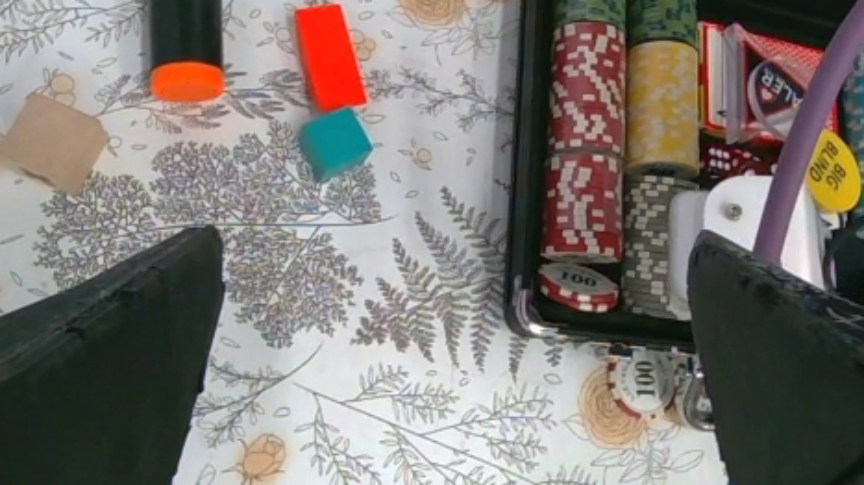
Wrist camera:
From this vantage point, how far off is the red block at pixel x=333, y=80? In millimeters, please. ~391 mm
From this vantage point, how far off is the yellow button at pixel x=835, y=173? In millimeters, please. ~430 mm
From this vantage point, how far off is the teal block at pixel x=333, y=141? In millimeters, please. ~375 mm
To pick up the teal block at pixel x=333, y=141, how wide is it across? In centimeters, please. ~2.9 cm
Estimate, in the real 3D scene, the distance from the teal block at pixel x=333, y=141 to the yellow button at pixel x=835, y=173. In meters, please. ~0.269 m
